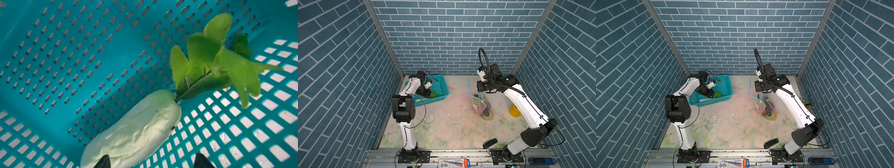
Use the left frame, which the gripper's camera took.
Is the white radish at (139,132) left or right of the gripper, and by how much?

Roughly 1 cm to the left.

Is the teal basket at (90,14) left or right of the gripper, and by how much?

Roughly 6 cm to the left.

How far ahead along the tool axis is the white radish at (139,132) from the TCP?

Approx. 3 cm.

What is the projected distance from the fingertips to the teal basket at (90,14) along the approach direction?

10 cm from the fingertips.

